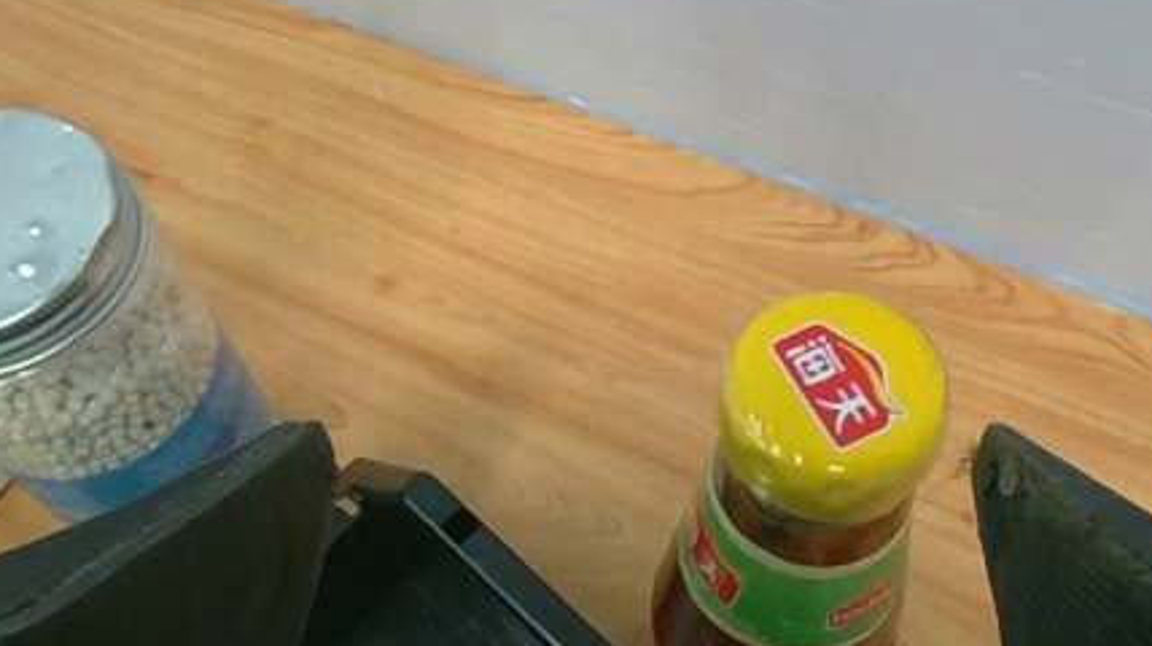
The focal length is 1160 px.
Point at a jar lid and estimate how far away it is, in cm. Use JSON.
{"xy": [835, 388], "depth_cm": 16.2}
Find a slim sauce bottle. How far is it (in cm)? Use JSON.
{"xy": [787, 561], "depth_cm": 18.1}
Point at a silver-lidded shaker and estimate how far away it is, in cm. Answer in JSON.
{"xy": [4, 281], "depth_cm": 21.7}
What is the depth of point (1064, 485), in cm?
11.7
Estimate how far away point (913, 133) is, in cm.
37.6
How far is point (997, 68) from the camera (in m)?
0.342
